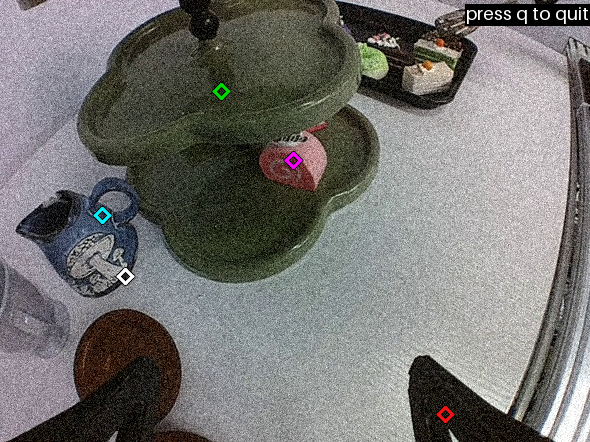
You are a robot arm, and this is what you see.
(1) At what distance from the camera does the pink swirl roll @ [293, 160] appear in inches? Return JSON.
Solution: {"value_in": 11}
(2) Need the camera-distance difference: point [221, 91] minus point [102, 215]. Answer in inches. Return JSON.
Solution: {"value_in": -2}
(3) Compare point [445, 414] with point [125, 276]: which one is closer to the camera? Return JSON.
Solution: {"value": "point [445, 414]"}
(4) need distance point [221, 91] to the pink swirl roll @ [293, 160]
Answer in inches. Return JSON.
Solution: {"value_in": 4}
